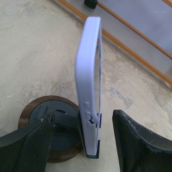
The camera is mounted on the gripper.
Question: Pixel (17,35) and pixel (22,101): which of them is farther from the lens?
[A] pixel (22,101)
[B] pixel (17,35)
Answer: B

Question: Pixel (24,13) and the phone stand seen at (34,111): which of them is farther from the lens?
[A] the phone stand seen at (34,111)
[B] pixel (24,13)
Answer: B

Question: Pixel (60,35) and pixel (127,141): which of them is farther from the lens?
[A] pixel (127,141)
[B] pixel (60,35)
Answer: B

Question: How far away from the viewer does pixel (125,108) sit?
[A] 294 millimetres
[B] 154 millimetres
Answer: A

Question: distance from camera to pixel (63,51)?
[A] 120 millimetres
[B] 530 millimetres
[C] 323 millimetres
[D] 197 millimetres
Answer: C

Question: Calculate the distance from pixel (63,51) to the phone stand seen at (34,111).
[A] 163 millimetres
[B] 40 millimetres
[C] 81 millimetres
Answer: A

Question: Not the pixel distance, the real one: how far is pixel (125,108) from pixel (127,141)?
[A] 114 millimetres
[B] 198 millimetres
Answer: B

